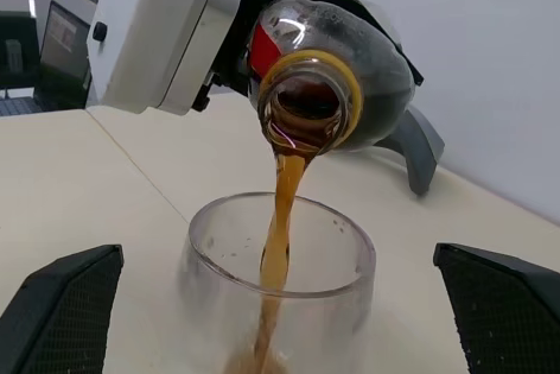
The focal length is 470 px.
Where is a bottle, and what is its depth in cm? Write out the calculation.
Location: (331, 84)
Edges: (331, 5), (331, 147)
Apparent size = 147 - 5 = 142 px
Physical size ≈ 4.3 cm
Distance = focal length × physical size / apparent size = 470 × 4.3 / 142 = 14.2 cm
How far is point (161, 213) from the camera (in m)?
0.474
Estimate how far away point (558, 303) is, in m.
0.069
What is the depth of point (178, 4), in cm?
13.2
